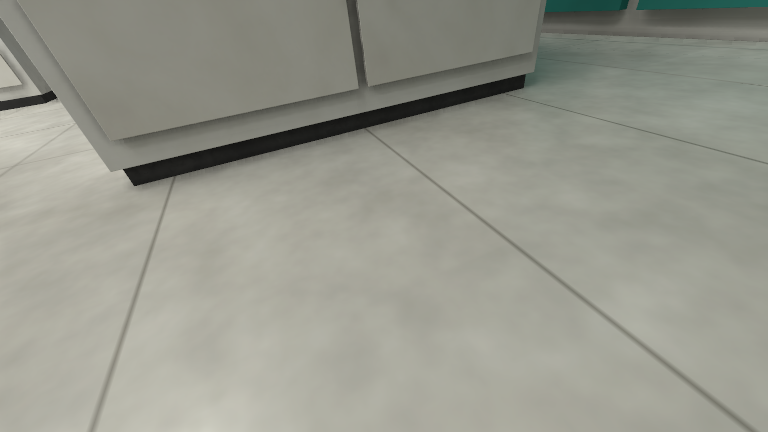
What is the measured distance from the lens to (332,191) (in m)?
0.71

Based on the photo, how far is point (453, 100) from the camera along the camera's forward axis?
112.7 centimetres

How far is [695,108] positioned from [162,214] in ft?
4.86

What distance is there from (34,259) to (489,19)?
1337 mm

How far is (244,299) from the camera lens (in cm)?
46.6

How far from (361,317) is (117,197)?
806 millimetres

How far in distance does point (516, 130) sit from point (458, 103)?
0.33 m

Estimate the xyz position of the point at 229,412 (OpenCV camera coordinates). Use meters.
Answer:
(-0.172, 0.219, 0.334)

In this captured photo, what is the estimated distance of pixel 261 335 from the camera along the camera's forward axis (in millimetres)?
410

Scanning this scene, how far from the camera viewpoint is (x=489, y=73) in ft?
3.63

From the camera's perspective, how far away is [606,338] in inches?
14.08

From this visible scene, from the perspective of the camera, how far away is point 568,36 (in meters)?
2.17

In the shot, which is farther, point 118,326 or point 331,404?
point 118,326

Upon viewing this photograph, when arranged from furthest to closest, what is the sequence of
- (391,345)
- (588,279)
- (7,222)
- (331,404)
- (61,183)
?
(61,183)
(7,222)
(588,279)
(391,345)
(331,404)

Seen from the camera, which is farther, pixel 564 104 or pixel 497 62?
pixel 497 62

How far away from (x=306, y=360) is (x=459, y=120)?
87.9cm

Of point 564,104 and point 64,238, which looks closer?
point 64,238

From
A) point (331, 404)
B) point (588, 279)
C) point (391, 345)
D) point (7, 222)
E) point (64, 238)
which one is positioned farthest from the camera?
point (7, 222)

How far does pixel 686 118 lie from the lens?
32.80 inches

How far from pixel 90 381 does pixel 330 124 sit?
0.81 meters

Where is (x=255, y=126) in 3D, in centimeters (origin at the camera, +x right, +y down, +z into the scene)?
(-37.6, -26.2, 87.8)

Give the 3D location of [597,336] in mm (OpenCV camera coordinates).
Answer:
(257, 145, 361)

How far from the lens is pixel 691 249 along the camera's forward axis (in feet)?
1.49
